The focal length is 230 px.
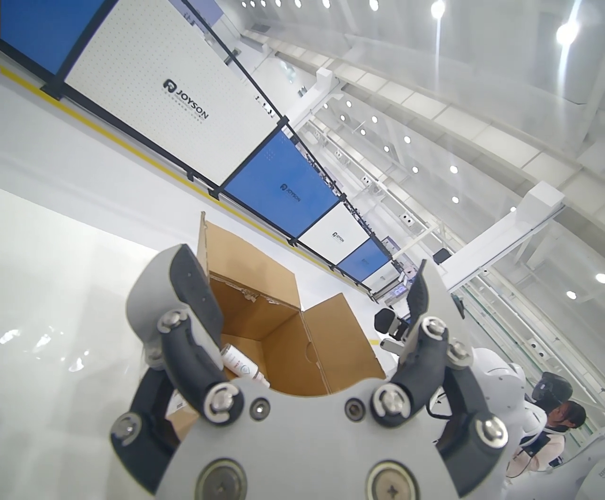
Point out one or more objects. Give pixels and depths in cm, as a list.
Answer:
- open brown cardboard box [288, 341]: 57.6 cm
- white cylindrical bottle [238, 363]: 48.2 cm

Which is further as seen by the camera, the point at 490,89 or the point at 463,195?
the point at 463,195

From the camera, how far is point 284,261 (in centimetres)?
297.2

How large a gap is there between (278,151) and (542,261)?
21.964 ft

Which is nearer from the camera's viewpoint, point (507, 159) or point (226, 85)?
point (226, 85)

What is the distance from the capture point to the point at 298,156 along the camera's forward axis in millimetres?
2699

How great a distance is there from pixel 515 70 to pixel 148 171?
5.812m

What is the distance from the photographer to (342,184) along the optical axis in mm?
6371

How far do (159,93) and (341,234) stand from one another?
306.9 centimetres

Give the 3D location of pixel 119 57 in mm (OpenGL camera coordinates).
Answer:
(-1380, 1411, -1499)

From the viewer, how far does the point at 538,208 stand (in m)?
3.940

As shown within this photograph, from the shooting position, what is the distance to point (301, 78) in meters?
6.158

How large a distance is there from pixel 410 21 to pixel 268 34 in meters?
3.942

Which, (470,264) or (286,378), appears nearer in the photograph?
(286,378)

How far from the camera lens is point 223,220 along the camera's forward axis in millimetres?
2388

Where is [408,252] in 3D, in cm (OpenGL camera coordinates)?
(268.9, -5.9, -605.0)

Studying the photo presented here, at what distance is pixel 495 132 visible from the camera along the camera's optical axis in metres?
4.530

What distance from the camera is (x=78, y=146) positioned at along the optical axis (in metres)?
1.399
